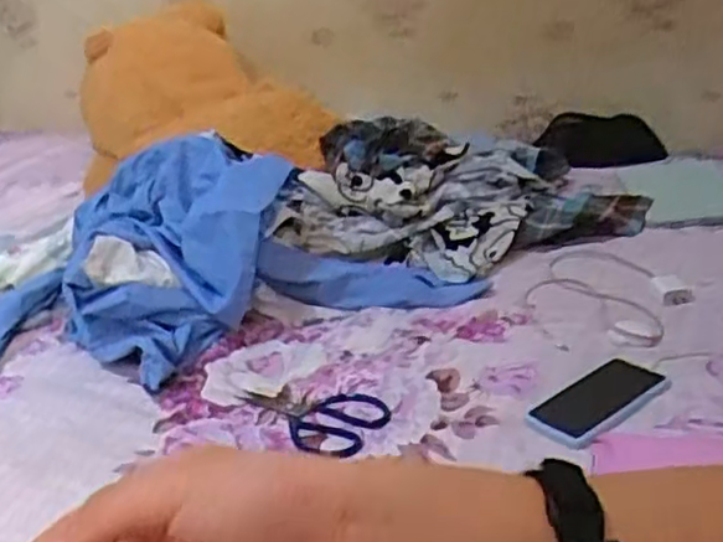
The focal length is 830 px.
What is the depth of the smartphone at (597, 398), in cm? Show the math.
Opposite edges: (545, 433), (648, 369)
Physical size across the view ~ 13.3 cm
Size in the image = sqrt((648 - 545)**2 + (433 - 369)**2) = 121 px
Distance from the camera = focal length * physical size / size in the image = 830 * 13.3 / 121 = 91.2 cm
